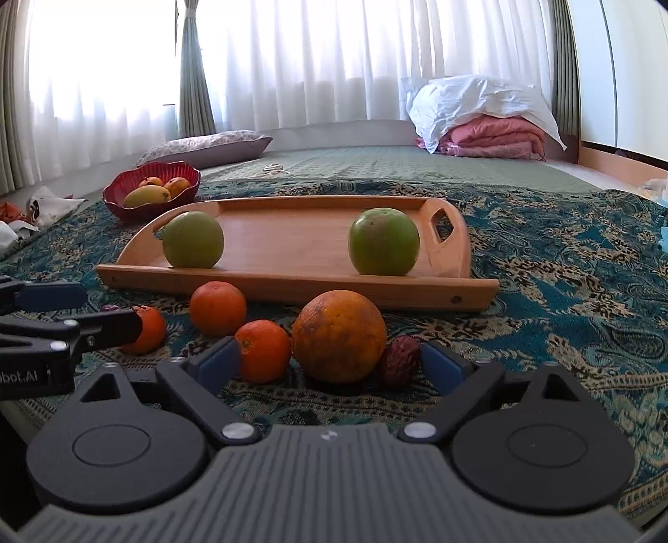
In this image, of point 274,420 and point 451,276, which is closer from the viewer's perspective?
point 274,420

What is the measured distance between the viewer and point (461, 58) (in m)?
1.324

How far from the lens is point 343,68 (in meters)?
1.468

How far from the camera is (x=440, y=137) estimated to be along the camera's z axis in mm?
1242

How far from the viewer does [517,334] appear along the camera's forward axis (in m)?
0.176

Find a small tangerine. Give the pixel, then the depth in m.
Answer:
(262, 351), 0.157 m

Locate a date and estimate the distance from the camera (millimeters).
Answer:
(400, 361), 143 millimeters

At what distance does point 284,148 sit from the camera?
68.82 inches

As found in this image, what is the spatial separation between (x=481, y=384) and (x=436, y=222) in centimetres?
30.2

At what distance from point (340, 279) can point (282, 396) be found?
0.094 metres

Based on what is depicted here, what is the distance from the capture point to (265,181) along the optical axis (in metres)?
0.729

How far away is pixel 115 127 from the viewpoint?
3.723 feet

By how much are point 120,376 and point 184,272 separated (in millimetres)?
184

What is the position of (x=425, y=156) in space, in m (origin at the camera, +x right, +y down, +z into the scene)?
(0.387, -0.455, 1.181)

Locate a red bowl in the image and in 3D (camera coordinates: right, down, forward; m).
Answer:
(121, 209), at (-0.392, -0.109, 0.482)

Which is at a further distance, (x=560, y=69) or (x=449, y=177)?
(x=560, y=69)

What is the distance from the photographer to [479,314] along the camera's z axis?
20.7 centimetres

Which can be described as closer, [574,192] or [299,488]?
[299,488]

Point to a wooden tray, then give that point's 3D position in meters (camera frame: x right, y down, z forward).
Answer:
(292, 288), at (-0.028, 0.015, 0.226)

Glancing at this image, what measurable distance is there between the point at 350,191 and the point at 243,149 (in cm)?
100.5

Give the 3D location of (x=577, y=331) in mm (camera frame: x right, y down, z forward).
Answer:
(170, 44, 162)
